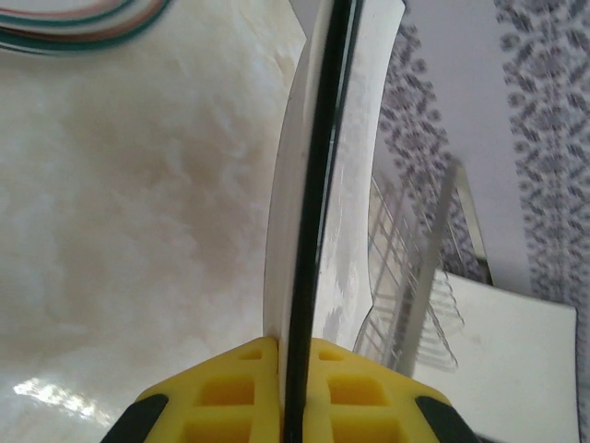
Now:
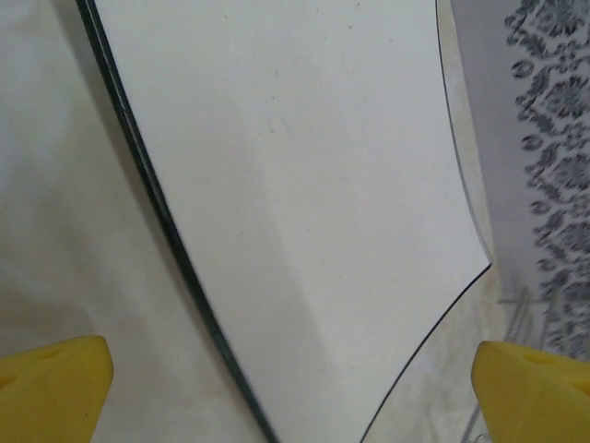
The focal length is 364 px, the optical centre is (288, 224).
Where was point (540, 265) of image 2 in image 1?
[395, 164]
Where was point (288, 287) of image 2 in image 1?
[211, 262]
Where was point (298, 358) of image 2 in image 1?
[231, 297]
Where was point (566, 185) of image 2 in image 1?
[396, 109]
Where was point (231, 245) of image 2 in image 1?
[169, 257]
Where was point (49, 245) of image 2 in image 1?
[77, 305]
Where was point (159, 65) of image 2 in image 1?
[86, 180]
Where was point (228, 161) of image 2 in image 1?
[148, 211]
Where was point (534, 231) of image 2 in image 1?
[385, 142]
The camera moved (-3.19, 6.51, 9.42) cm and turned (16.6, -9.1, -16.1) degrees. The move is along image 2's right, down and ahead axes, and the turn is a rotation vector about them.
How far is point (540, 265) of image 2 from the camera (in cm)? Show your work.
Match in image 1: (395, 164)
Lens distortion: small
With the camera's turn undone = (395, 164) rotated by (-16.6, 9.1, 16.1) degrees = (460, 312)
Shift in x = 460 - 540 = -80 px
Pixels from centre = 460 - 288 = 172 px
Depth = (focal length * move right - pixels from centre * move ahead) / shift = (364 * (-3.19) - 172 * 9.42) / (-80) = (-1161.16 - 1620.24) / (-80) = -2781.4 / (-80) = 34.8 cm
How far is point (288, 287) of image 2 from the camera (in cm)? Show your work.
Match in image 1: (211, 262)
Lens distortion: small
With the camera's turn undone = (211, 262) rotated by (-16.6, 9.1, 16.1) degrees = (243, 355)
Shift in y = 355 - 287 = 68 px
Pixels from centre = 355 - 224 = 131 px
Depth = (focal length * move down - pixels from centre * move ahead) / shift = (364 * 6.51 - 131 * 9.42) / 68 = (2369.64 - 1234.02) / 68 = 1135.62 / 68 = 16.7 cm
